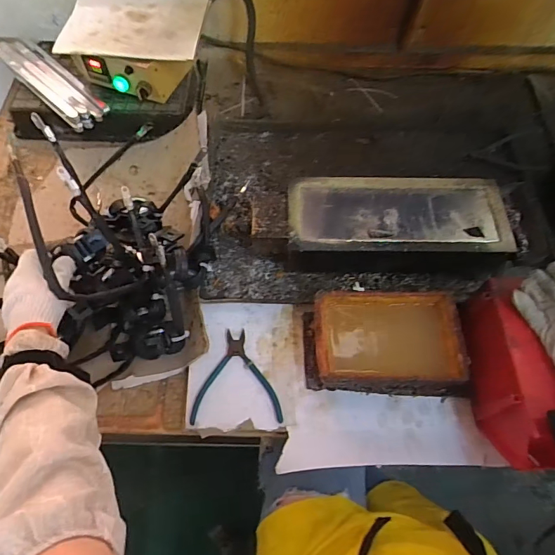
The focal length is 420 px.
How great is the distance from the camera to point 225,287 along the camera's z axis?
0.692 metres

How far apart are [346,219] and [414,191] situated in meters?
0.131

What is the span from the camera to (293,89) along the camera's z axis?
0.953m

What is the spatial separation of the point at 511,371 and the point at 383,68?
0.731 metres

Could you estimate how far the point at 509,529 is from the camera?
119.3 cm

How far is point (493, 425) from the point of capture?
1.806 ft

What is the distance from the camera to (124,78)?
793 mm

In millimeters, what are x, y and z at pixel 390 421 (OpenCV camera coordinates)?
(162, 206, 598)

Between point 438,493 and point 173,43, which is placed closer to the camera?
point 173,43

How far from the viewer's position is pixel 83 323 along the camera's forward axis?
0.644 metres

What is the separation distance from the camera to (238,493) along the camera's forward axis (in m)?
1.219

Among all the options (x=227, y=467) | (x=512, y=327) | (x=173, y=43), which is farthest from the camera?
(x=227, y=467)

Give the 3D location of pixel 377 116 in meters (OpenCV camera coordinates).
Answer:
(0.215, -0.345, 0.896)

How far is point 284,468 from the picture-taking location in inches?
21.84

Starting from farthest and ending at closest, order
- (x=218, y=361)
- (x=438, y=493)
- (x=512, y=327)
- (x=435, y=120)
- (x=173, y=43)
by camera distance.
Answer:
(x=438, y=493), (x=435, y=120), (x=173, y=43), (x=218, y=361), (x=512, y=327)

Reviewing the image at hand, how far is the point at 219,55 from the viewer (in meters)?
0.971

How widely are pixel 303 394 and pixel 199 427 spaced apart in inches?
6.10

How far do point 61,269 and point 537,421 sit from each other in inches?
23.67

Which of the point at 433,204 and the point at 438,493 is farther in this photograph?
the point at 438,493

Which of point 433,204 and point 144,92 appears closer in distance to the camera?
point 433,204

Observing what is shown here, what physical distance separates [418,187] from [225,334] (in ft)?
1.300

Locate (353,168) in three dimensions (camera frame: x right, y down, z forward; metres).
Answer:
(0.151, -0.217, 0.832)

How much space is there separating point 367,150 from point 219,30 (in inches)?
17.33
